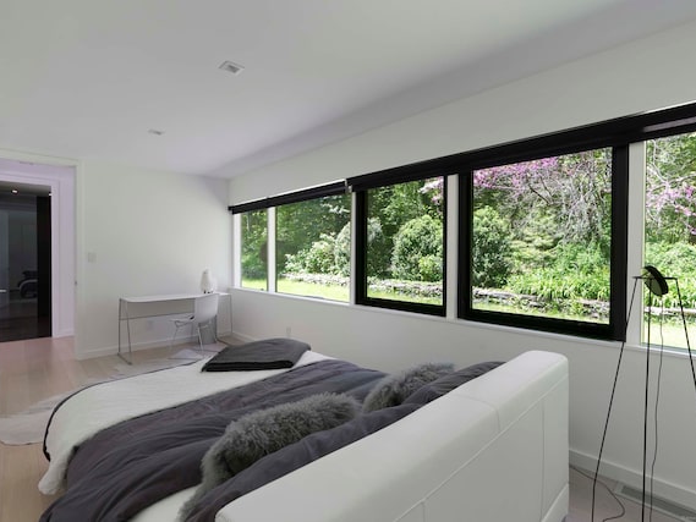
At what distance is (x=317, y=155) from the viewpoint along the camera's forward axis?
12.8ft

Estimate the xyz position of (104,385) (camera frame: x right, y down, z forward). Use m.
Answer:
(-1.32, 0.67, 2.02)

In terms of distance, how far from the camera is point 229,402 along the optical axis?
1.79 metres

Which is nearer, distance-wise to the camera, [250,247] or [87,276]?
[87,276]

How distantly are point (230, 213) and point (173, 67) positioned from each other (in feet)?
11.2

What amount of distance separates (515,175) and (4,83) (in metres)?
3.48

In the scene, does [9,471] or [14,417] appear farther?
[14,417]

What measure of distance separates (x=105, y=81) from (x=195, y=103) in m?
0.59

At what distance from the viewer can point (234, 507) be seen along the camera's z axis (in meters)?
0.67

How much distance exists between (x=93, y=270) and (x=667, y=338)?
5348mm

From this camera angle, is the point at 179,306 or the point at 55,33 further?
the point at 179,306

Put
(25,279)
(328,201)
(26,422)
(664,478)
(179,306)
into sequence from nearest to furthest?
(664,478)
(26,422)
(328,201)
(179,306)
(25,279)

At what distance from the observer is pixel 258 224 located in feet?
17.0

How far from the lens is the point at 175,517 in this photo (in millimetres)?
1021

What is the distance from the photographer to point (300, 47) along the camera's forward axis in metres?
2.12

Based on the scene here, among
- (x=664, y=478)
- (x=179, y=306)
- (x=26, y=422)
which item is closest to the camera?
(x=664, y=478)

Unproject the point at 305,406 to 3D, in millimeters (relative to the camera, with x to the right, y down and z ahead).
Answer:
(-149, 504, 1304)

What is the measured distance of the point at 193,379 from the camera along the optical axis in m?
2.15

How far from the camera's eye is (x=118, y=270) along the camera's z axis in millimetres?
4663

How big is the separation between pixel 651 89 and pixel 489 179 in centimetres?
97

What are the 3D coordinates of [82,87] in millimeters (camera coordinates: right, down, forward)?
(-1817, -1188, 2550)

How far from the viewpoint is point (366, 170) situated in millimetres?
3388

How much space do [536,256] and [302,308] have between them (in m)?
2.50
